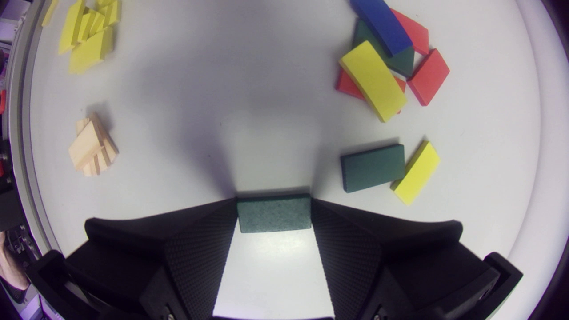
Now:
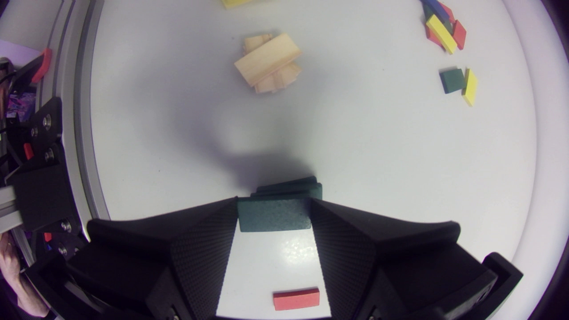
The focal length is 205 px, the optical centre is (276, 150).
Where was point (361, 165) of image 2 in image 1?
hidden
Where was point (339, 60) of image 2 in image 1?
[152, 142]
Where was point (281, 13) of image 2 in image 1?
[111, 78]
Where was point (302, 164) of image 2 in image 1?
hidden
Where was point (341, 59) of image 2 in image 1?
[154, 141]
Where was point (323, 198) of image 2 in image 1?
hidden
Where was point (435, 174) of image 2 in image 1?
[296, 282]
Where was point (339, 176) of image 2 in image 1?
hidden
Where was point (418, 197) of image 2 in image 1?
[265, 295]
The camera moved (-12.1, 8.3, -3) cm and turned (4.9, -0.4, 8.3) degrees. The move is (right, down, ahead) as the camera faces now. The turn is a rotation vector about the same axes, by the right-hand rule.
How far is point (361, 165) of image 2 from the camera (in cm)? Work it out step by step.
Match in image 1: hidden, so can't triangulate
Estimated depth ≈ 14.5 cm
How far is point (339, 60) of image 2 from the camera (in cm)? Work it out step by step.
Match in image 1: (152, 142)
Lens distortion: too large to triangulate
Estimated depth ≈ 13.7 cm
